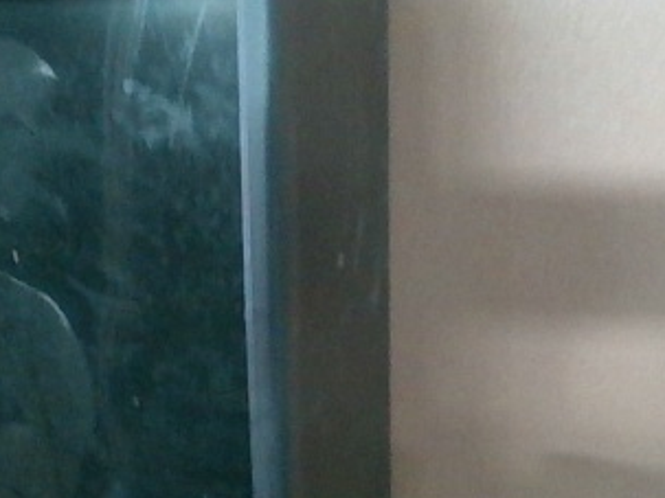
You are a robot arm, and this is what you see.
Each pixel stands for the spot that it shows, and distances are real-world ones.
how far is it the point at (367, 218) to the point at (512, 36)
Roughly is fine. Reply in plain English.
Straight-line distance, the point at (367, 218) to the point at (512, 36): 55 millimeters.

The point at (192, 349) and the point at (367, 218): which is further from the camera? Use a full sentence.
Of the point at (192, 349) and the point at (367, 218), the one sitting further away is the point at (192, 349).

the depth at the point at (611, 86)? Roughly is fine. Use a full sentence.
In this image, the depth of the point at (611, 86) is roughly 177 millimeters.

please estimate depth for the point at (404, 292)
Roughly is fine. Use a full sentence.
From the viewpoint of this photo, the point at (404, 292) is 197 millimeters away.

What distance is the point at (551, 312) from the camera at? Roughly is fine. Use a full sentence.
The point at (551, 312) has a depth from the camera of 189 millimeters.

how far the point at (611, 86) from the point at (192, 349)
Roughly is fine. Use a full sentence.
The point at (192, 349) lies at a distance from the point at (611, 86) of about 116 millimeters.

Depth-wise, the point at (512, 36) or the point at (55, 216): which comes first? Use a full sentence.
The nearer to the camera, of the point at (512, 36) and the point at (55, 216), is the point at (512, 36).

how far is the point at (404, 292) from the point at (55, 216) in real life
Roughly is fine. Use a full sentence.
From the point at (55, 216) to the point at (404, 292) it is 89 millimeters.

